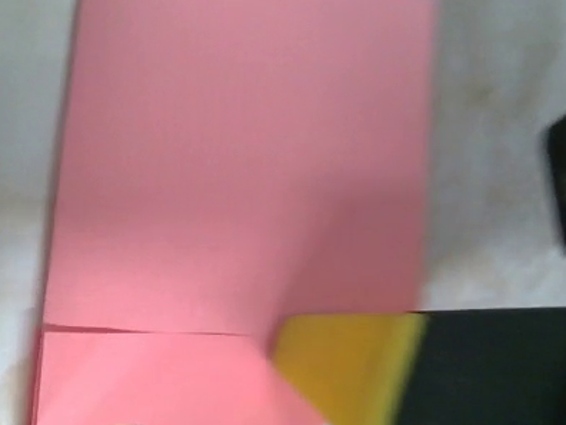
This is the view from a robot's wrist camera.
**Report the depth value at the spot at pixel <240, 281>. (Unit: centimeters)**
16.9

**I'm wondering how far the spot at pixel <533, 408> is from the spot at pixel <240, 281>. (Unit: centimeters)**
8.3

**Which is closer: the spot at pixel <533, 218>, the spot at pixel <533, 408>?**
spot at pixel <533, 408>

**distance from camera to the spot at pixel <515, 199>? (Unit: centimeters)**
28.9

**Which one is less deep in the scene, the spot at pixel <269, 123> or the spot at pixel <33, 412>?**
spot at pixel <33, 412>

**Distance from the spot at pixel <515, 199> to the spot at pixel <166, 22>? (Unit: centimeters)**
20.7

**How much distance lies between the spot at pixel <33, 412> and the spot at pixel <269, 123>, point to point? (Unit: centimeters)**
10.4

